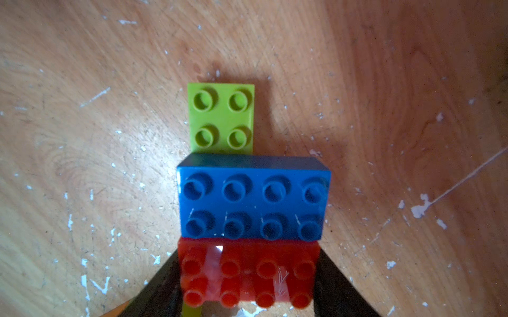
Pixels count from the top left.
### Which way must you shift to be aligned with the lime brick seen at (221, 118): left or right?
left

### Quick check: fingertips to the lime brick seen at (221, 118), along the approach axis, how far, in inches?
0.7

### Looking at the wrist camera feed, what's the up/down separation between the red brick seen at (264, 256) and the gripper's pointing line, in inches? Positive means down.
-0.8

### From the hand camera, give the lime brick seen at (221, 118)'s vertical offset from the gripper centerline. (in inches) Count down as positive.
-2.6

